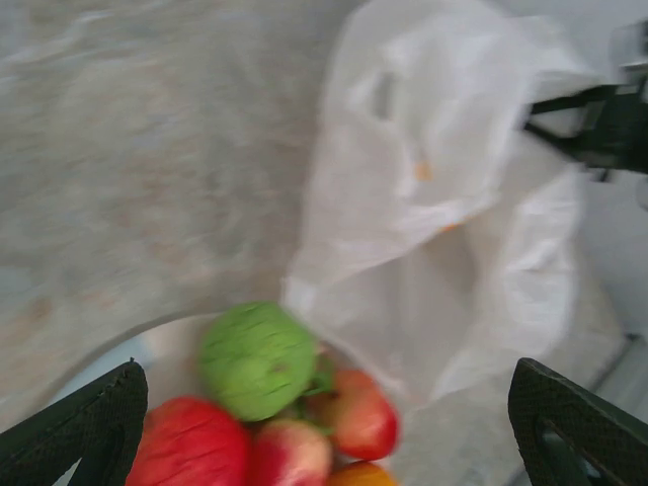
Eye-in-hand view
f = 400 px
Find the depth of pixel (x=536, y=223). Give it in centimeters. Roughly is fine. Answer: 32 cm
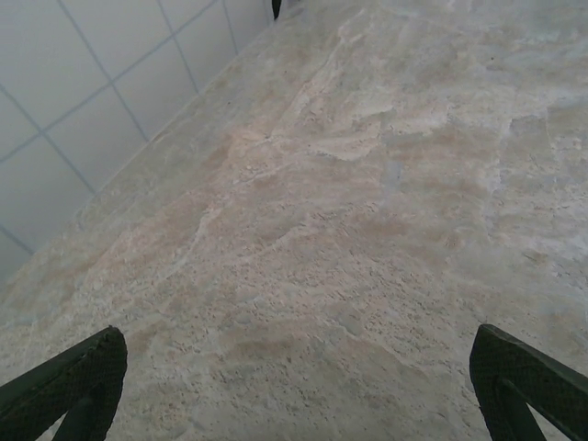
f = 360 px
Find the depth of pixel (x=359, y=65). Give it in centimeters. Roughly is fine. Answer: 28 cm
